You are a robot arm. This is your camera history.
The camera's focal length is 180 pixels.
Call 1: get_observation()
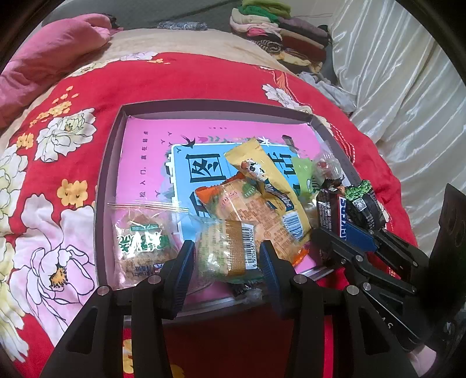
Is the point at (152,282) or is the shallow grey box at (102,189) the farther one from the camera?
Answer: the shallow grey box at (102,189)
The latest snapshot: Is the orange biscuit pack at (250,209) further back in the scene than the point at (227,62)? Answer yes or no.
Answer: no
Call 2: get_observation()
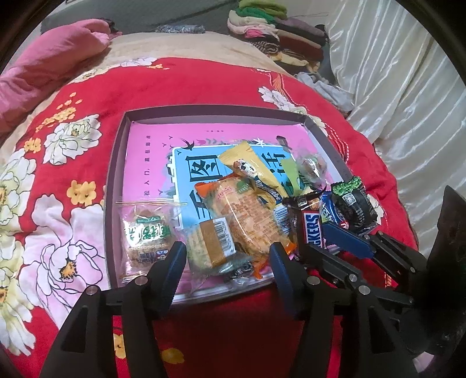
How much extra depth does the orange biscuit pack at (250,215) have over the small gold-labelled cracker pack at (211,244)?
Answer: 4.1 cm
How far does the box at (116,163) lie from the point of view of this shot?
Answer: 15.8 cm
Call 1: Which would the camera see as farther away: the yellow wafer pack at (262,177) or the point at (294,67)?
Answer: the point at (294,67)
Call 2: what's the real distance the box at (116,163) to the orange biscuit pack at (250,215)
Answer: 14.5 cm
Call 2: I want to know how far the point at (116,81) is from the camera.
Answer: 27.7 cm
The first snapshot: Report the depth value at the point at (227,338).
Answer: 10.6 cm
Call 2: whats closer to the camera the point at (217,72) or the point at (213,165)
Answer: the point at (213,165)
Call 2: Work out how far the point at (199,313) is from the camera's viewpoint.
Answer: 12.1 cm
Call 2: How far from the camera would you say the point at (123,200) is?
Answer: 15.7 cm
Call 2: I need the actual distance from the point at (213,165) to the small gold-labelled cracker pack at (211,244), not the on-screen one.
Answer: 11.6 cm
